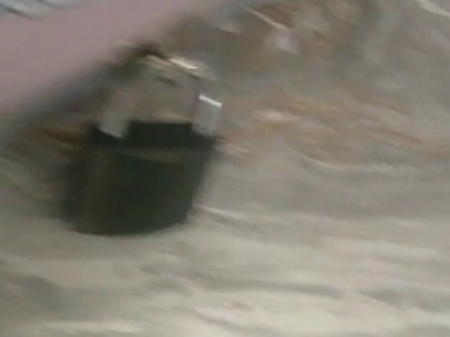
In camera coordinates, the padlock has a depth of 7 inches.
